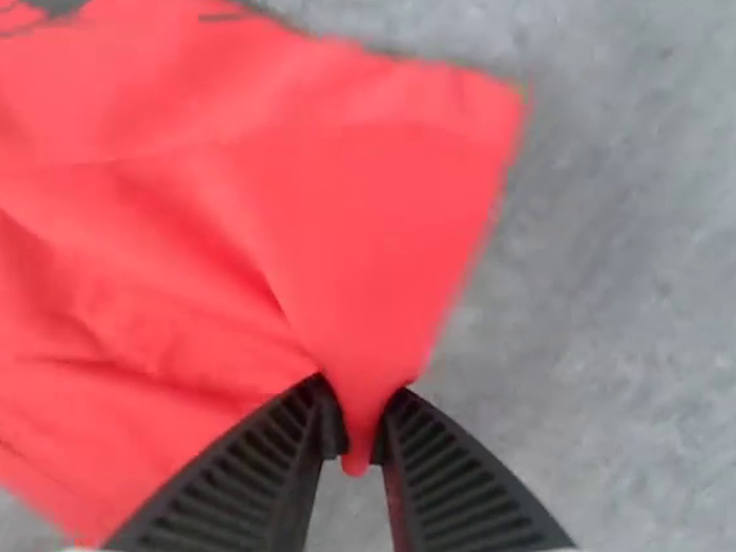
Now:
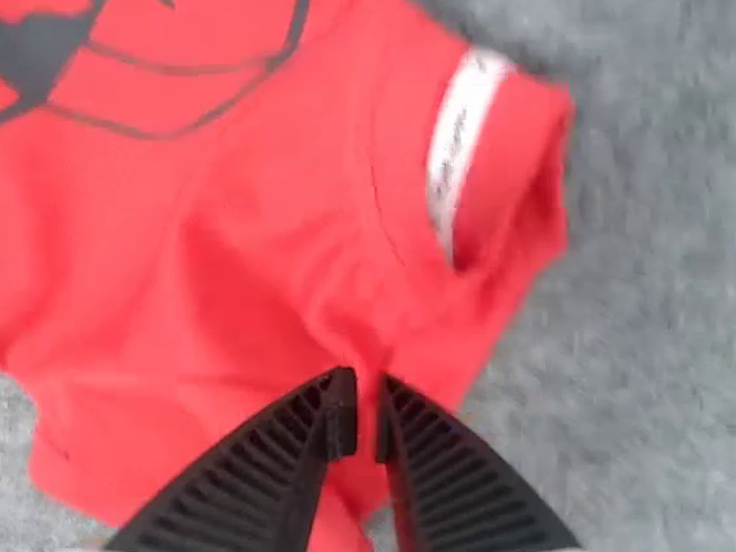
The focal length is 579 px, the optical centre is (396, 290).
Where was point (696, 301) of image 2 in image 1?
[476, 358]
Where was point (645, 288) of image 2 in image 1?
[441, 345]
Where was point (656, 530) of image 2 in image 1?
hidden
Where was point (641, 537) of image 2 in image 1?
hidden
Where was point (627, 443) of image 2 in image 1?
hidden
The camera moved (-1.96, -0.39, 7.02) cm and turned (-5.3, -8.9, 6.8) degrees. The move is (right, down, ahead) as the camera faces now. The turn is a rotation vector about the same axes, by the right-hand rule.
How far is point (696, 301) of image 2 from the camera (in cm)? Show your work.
Match in image 1: (476, 358)
Lens distortion: small
Corrected for the turn = (476, 358) rotated by (5.3, 8.9, -6.8) degrees = (574, 290)
Parallax in x = 574 - 696 = -122 px
Pixels from centre = 574 - 396 = 178 px
Depth = (focal length * move right - pixels from centre * move ahead) / parallax = (579 * (-1.96) - 178 * 7.02) / (-122) = (-1134.84 - 1249.56) / (-122) = -2384.4 / (-122) = 19.5 cm
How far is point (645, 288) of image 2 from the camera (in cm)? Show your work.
Match in image 1: (441, 345)
Lens distortion: small
Corrected for the turn = (441, 345) rotated by (5.3, 8.9, -6.8) degrees = (536, 281)
Parallax in x = 536 - 645 = -109 px
Pixels from centre = 536 - 396 = 140 px
Depth = (focal length * move right - pixels from centre * move ahead) / parallax = (579 * (-1.96) - 140 * 7.02) / (-109) = (-1134.84 - 982.8) / (-109) = -2117.64 / (-109) = 19.4 cm
